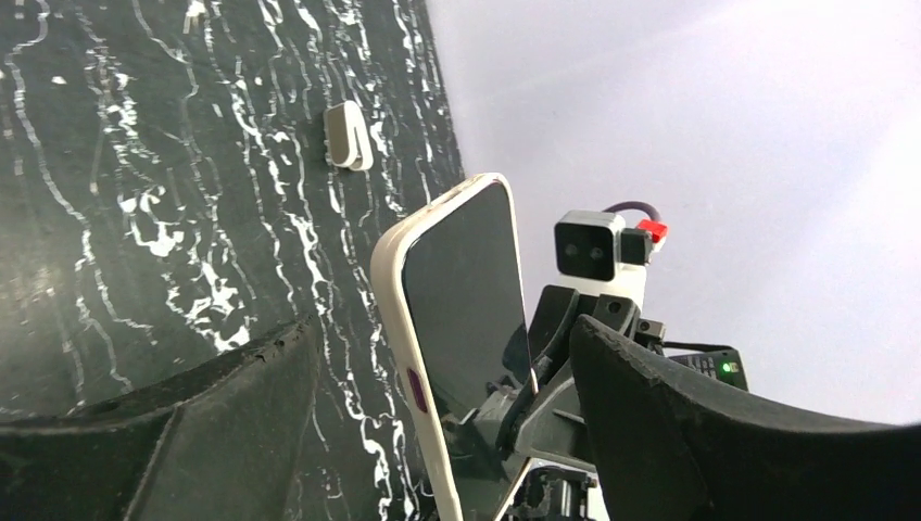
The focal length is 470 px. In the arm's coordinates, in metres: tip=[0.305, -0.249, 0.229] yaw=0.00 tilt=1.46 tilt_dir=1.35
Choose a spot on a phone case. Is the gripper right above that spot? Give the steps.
Phone case: at (389, 284)
Spot straight below the gripper: (433, 322)
Error right in the image ≈ -0.023 m
Error up in the image ≈ 0.005 m
Image right, in the arm's axes = (cos(yaw), sin(yaw)) = (cos(0.00), sin(0.00)) = (1.000, 0.000)
Image up, in the arm's axes = (-sin(yaw), cos(yaw)) = (0.000, 1.000)
Move = error right · image right + error up · image up = -0.023 · (1.000, 0.000) + 0.005 · (0.000, 1.000) = (-0.023, 0.005) m
New position = tip + move = (0.305, -0.249) + (-0.023, 0.005) = (0.282, -0.244) m
Distance to move = √((-0.023)² + 0.005²) = 0.024 m
Lined up (within 0.02 m)? 0.024 ≥ 0.02, so no
